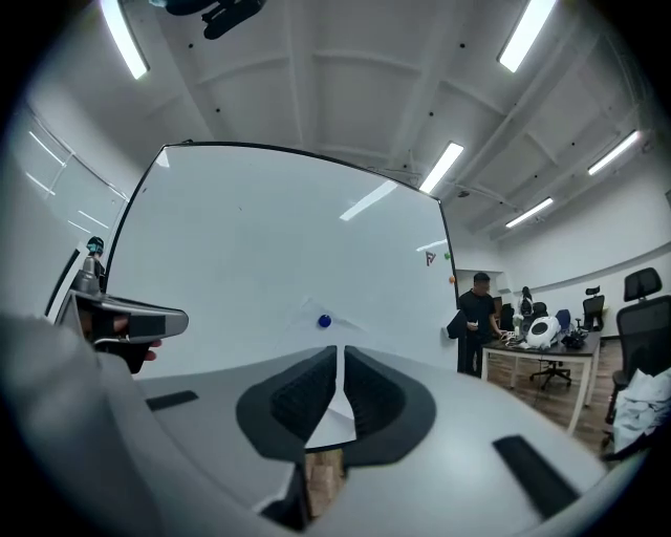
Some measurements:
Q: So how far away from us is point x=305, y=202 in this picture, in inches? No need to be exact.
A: 17 inches
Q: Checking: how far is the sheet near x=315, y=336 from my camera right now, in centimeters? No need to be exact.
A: 36 centimeters
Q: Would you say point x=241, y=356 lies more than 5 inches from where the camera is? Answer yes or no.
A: yes
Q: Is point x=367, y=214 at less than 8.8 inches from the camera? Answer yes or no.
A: no
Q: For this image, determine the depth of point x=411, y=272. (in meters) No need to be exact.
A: 0.51 meters
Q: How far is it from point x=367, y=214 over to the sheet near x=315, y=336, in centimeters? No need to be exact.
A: 40 centimeters
